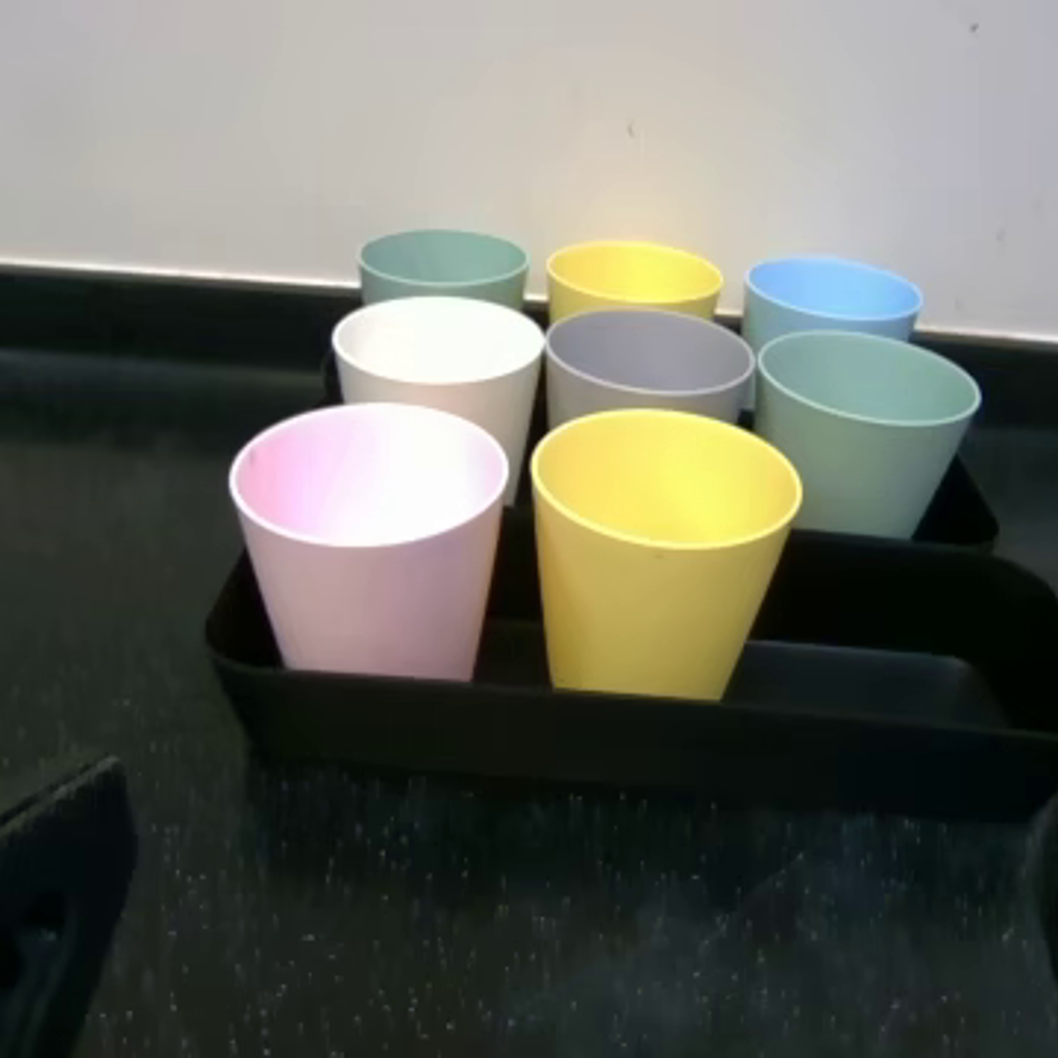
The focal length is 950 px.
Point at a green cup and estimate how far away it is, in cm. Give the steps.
Pixel: (897, 427)
Endpoints: (755, 423), (957, 443)
Apparent span = √((957 − 755)² + (443 − 423)²) = 203 px
True span ≈ 6.8 cm
Distance from the camera = focal length × true span / apparent span = 950 × 6.8 / 203 = 31.8 cm
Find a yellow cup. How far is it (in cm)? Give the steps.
Pixel: (668, 495)
Endpoints: (650, 692), (672, 413)
Apparent span = √((672 − 650)² + (692 − 413)²) = 280 px
True span ≈ 8.4 cm
Distance from the camera = focal length × true span / apparent span = 950 × 8.4 / 280 = 28.5 cm
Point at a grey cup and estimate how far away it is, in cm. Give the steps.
Pixel: (636, 357)
Endpoints: (546, 369), (752, 363)
Apparent span = √((752 − 546)² + (369 − 363)²) = 206 px
True span ≈ 7.8 cm
Distance from the camera = focal length × true span / apparent span = 950 × 7.8 / 206 = 36.0 cm
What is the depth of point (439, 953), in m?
0.244
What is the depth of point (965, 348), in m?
0.498
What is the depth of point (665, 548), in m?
0.240
